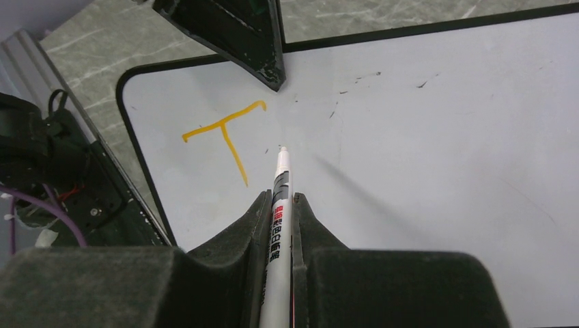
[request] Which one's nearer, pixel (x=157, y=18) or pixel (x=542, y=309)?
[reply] Pixel (x=542, y=309)
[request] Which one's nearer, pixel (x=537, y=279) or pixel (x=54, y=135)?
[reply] Pixel (x=537, y=279)
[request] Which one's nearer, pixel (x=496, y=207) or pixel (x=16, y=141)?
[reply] Pixel (x=496, y=207)
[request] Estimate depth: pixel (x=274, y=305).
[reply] About 8.5 centimeters
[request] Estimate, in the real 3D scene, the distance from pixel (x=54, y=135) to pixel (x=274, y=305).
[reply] About 49.8 centimeters
